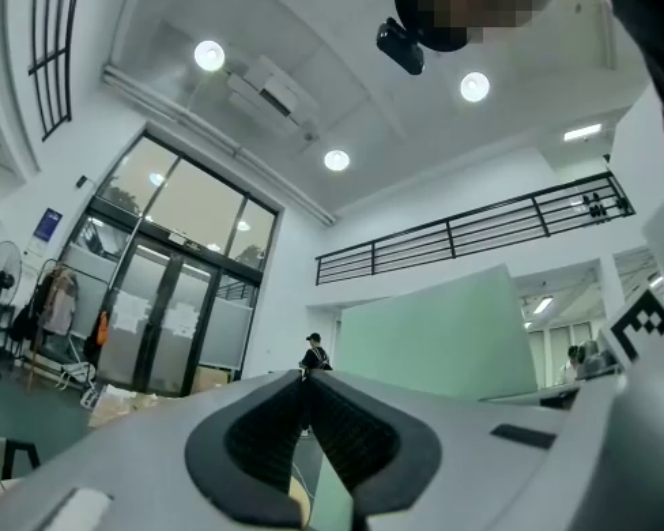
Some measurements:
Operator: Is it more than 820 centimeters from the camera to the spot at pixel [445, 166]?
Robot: no
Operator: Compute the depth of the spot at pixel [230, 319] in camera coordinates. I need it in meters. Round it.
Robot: 3.26 meters
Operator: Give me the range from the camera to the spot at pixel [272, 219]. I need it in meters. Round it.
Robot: 4.49 meters
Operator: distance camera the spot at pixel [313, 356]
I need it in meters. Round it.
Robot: 2.91 meters
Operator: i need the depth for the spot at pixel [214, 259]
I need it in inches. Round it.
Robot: 125 inches
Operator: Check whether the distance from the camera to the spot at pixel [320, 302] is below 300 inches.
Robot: yes
